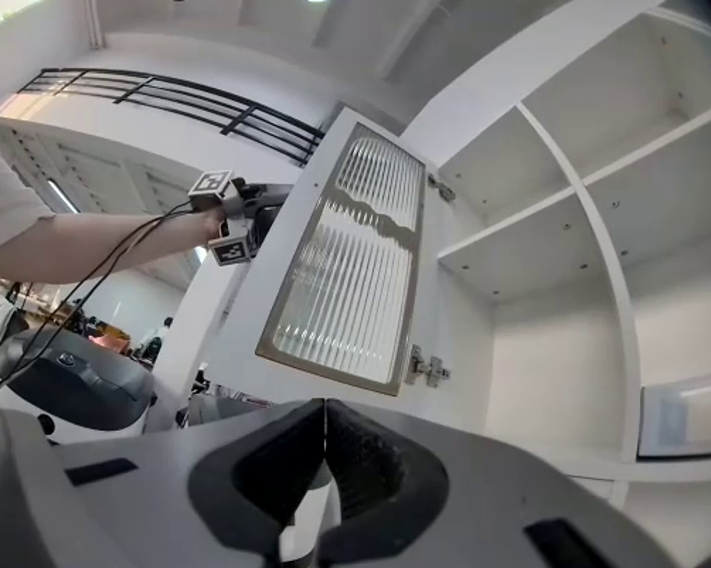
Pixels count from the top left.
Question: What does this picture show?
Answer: It shows an open white cabinet door with ribbed glass, with a marker-covered gripper device held at its edge, seen from above another gripper's jaws.

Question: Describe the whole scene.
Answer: A white cabinet with mostly empty shelves stands on the right, with its ribbed-glass door open. A person's arm reaches in from the left with a gripper device carrying black-and-white markers, held at the edge of the door. A grey and black gripper fills the bottom of the view, and a black railing runs along an upper level in the background.

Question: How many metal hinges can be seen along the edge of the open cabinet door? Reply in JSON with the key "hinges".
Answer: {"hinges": 2}

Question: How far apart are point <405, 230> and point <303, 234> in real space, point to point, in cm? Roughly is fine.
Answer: 20 cm

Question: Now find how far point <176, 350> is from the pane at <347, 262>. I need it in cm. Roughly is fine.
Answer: 123 cm

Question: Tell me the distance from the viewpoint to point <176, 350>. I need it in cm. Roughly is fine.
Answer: 93 cm

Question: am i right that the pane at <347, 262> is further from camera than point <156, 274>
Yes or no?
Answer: No

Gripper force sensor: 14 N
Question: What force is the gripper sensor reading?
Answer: 14 N

